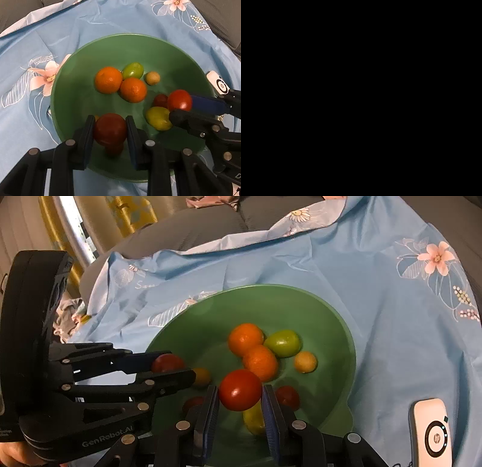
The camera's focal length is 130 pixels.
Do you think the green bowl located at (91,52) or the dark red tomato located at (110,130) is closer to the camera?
The dark red tomato is closer.
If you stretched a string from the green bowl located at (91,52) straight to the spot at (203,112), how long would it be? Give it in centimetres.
About 17.4 cm.
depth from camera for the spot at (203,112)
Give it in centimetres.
11.7 cm.
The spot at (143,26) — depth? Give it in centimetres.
I'd say 33.7 cm.
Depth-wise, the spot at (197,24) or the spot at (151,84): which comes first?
The spot at (151,84) is closer to the camera.
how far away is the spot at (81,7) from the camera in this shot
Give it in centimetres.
I'd say 35.9 cm.
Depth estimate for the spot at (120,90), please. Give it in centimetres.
Roughly 19.3 cm from the viewpoint.
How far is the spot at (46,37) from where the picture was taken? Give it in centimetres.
28.3 cm from the camera.
